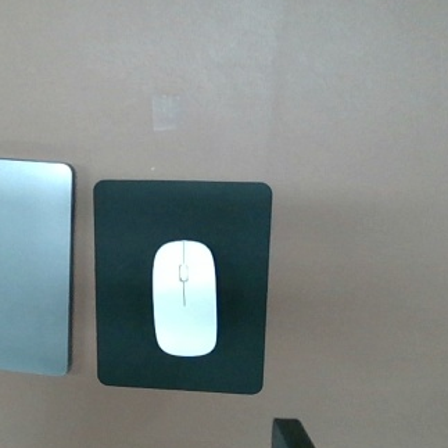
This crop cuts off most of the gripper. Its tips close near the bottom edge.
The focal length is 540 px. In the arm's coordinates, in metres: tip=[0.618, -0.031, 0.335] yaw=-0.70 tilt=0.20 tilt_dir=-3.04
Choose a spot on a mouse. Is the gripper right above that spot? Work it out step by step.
Mouse: pixel (186, 311)
Going straight down, the gripper lands at: (188, 211)
Error right in the picture ≈ 0.000 m
Error up in the picture ≈ -0.092 m
Picture right, in the arm's axes = (cos(yaw), sin(yaw)) = (cos(-0.70), sin(-0.70)) = (0.765, -0.644)
Picture up, in the arm's axes = (-sin(yaw), cos(yaw)) = (0.644, 0.765)
Move = error right * picture right + error up * picture up = 0.000 * (0.765, -0.644) + (-0.092) * (0.644, 0.765) = (-0.059, -0.070) m
Goal = tip + move = (0.618, -0.031) + (-0.059, -0.070) = (0.559, -0.101) m
Distance to move = sqrt((-0.059)^2 + (-0.070)^2) = 0.092 m
Lined up (within 0.02 m)? 0.092 >= 0.02, so no
